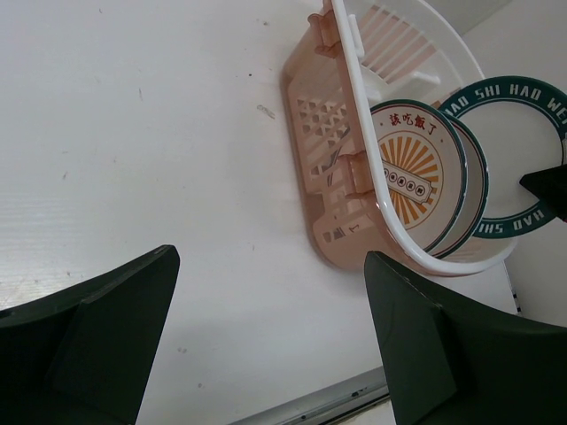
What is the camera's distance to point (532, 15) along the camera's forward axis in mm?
773

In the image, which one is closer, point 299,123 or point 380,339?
point 380,339

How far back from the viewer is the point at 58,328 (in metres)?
0.073

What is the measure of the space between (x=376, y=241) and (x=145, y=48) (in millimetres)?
361

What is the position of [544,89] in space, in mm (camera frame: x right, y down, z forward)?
(294, -142, 388)

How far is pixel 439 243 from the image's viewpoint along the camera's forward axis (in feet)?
1.211

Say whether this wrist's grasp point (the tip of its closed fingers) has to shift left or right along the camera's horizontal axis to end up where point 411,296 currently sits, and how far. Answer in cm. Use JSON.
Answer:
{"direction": "right", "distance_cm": 4.1}

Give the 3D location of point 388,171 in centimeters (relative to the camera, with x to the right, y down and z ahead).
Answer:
(13.3, -5.6, 44.1)

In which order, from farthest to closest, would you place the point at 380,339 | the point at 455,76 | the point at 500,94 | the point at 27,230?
the point at 455,76
the point at 500,94
the point at 27,230
the point at 380,339

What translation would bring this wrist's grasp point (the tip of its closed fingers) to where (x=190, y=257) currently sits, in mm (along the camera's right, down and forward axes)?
(-97, 29, 237)

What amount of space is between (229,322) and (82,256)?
6.54 inches

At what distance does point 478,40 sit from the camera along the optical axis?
0.868 meters

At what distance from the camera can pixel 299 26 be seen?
60.1cm

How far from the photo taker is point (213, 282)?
1.288ft

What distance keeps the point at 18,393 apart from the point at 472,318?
0.091 m

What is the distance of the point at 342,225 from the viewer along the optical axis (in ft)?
1.346

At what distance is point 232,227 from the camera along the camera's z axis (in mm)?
424

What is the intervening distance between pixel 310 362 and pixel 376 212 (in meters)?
0.213

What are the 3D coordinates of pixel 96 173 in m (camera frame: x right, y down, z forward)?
(-0.193, -0.043, 0.356)

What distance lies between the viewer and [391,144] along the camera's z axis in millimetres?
439

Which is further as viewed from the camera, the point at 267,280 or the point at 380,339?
the point at 267,280

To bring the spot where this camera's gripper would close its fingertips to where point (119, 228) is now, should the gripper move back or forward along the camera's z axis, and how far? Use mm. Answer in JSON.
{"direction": "forward", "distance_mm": 205}

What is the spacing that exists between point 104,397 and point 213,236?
320mm

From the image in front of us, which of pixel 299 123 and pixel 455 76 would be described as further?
pixel 455 76

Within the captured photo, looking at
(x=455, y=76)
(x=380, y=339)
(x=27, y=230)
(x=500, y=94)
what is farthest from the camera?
(x=455, y=76)

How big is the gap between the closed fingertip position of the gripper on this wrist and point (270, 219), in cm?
30.8

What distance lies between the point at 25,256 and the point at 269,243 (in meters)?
0.254
